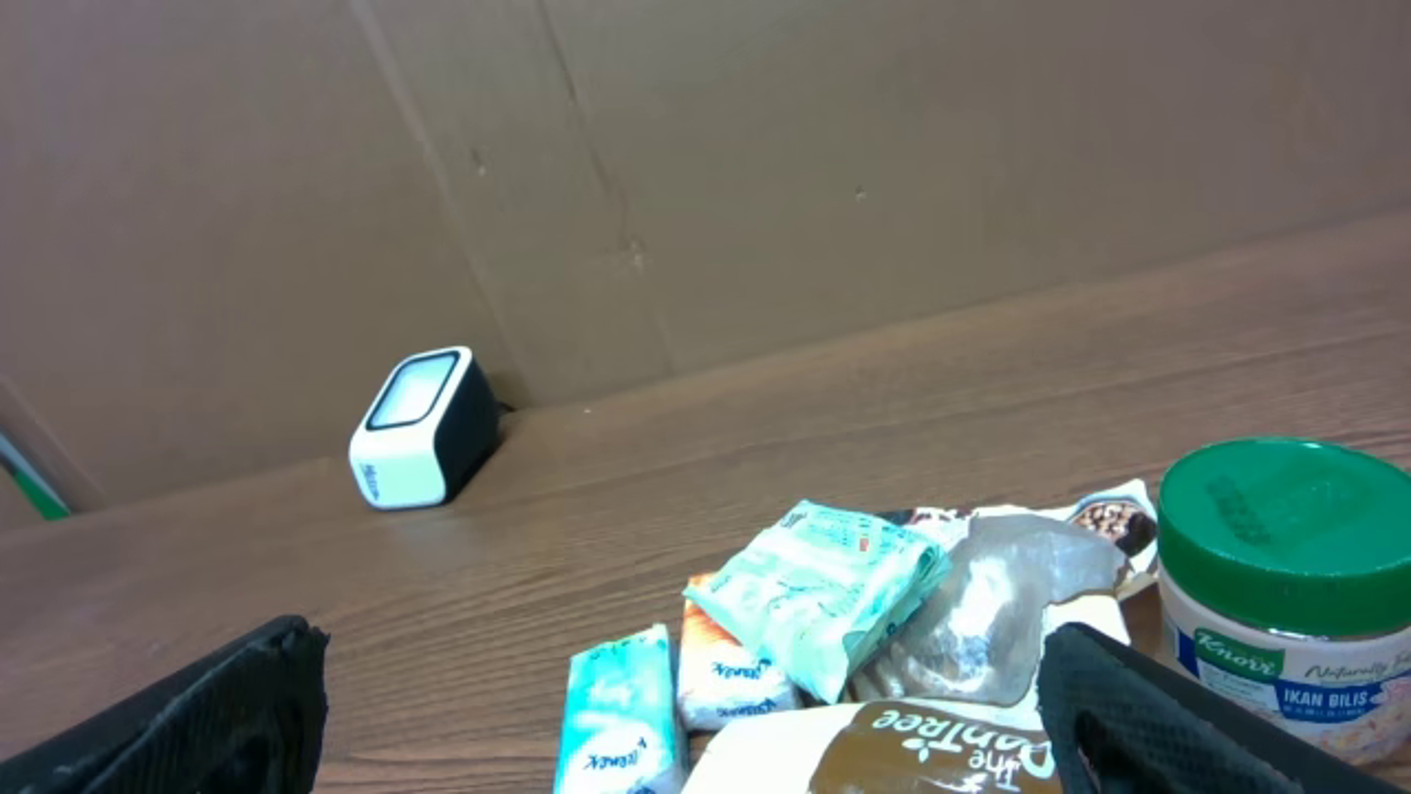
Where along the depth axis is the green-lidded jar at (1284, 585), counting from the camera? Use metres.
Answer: ~0.196 metres
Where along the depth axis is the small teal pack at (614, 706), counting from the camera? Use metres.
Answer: ~0.300 metres
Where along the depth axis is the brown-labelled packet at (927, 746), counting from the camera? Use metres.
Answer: ~0.196 metres
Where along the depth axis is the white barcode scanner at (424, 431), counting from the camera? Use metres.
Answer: ~0.555 metres
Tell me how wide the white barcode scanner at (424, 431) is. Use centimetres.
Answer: ~14.7 centimetres
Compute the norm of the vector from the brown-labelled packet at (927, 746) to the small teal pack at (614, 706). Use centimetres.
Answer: ~14.7 centimetres
